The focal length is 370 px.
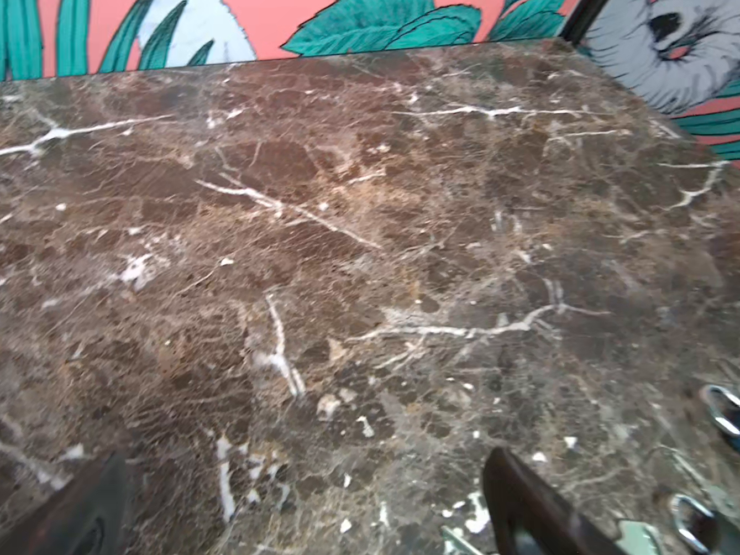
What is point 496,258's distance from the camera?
351 mm

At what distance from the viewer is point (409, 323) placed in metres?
0.289

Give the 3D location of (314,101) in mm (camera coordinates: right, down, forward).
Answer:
(-64, -184, 403)

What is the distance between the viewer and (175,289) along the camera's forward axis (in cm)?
24.4

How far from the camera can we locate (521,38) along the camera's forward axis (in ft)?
2.278

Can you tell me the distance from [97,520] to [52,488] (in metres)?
0.149

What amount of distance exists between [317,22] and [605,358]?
463mm

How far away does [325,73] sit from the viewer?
438mm

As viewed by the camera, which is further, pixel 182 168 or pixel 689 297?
pixel 689 297

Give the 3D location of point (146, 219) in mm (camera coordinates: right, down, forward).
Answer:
(-177, -42, 265)

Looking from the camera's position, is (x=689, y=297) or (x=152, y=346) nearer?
(x=152, y=346)

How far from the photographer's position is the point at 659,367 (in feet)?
1.109

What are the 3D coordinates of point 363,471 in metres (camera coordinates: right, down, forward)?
(-0.006, 0.105, 0.226)

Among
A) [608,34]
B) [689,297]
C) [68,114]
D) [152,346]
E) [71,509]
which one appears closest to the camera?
[71,509]

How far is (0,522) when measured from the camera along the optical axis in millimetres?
157

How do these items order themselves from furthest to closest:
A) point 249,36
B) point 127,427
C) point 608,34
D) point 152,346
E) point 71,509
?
point 608,34 → point 249,36 → point 152,346 → point 127,427 → point 71,509

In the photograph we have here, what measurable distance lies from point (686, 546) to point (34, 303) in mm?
424

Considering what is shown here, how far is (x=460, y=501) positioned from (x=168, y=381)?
18.5 cm

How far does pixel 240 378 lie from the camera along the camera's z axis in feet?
0.750

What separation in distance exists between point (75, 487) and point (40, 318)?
201mm

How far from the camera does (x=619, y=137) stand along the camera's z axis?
1.734ft

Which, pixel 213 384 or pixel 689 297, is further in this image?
pixel 689 297

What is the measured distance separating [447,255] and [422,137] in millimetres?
150
